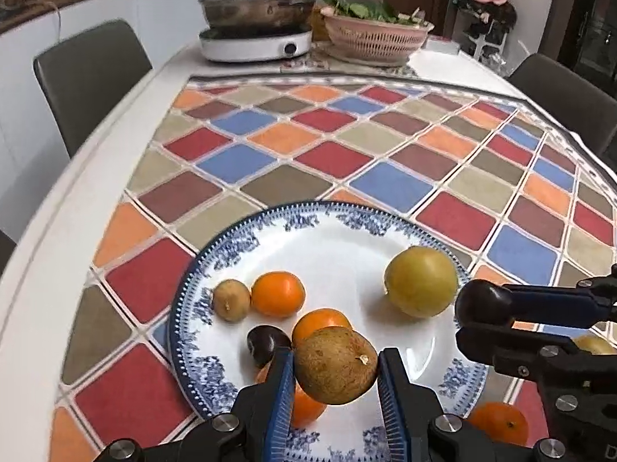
Input: If I'm looking through this camera, how far away is the pink basket near 363,40, in centimetres? Number only.
Output: 57.9
Input: Length of the straight line joining the small brown round fruit near 335,361 and the steel pot near 262,9, in centimetres? Number only.
Output: 67.5
Input: Tell me if the small brown round fruit near 335,361 would slide into a 5.8 centimeters opening without touching the sides. Reply YES or NO.
Output: YES
Input: farther from camera: the steel pot near 262,9 or the blue-rimmed white plate near 338,246?
Output: steel pot
